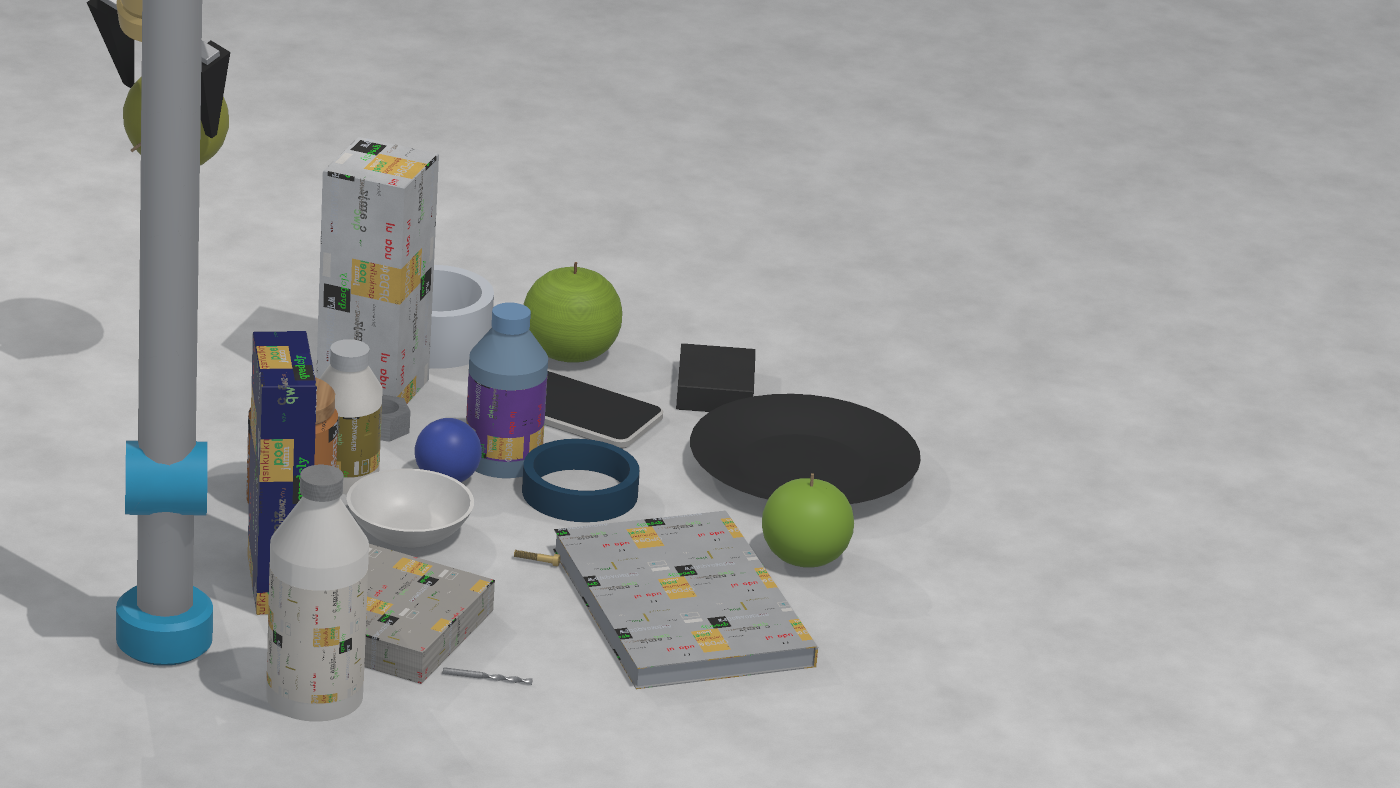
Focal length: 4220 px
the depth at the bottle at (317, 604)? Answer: 2.96 m
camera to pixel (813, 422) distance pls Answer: 3.43 m
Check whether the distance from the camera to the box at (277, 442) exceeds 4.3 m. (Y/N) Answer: N
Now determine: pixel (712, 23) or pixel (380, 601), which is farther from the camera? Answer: pixel (712, 23)
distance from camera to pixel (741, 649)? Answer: 3.10 m
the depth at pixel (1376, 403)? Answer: 3.56 m
